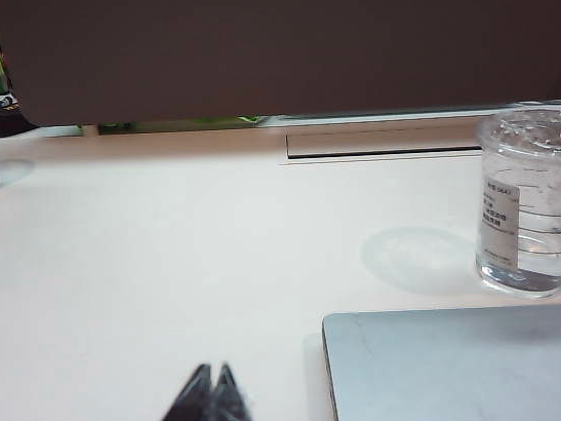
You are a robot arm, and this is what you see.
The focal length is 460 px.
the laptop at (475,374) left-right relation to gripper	Right.
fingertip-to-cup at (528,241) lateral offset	Right: 195 mm.
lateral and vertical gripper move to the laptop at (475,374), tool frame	Right: 130 mm, then down: 138 mm.
